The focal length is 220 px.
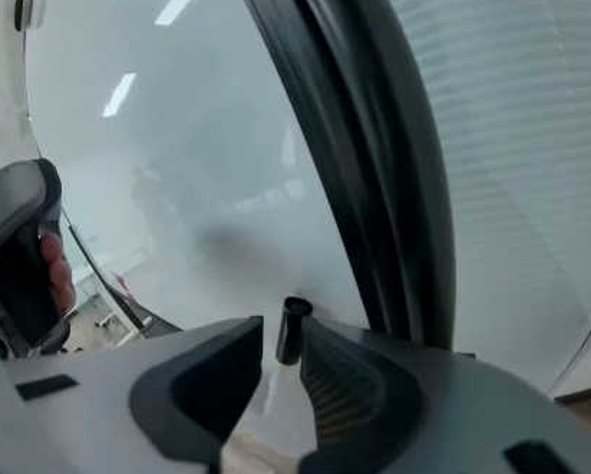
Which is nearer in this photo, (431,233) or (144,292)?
(431,233)

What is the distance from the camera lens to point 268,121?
0.086 metres

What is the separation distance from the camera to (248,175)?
10.7cm

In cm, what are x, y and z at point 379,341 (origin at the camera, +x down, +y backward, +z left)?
(4.2, -8.2, -3.4)

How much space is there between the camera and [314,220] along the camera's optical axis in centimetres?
10.1

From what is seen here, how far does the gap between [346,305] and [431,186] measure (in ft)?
0.280

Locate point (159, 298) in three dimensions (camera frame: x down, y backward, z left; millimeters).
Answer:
(102, -308, 214)

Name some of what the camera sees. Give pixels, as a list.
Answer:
- marker (289, 335)

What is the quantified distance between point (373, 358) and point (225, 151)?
11.3cm

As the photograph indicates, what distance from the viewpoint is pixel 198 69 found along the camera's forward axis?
0.084m

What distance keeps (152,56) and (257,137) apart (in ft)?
0.301

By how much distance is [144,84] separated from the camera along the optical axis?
0.335 feet

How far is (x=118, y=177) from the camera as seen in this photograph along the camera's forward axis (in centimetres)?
18.2

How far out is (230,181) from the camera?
114mm

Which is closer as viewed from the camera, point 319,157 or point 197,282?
point 319,157

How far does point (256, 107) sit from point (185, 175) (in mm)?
73

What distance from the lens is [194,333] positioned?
0.083 m

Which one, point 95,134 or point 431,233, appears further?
point 95,134
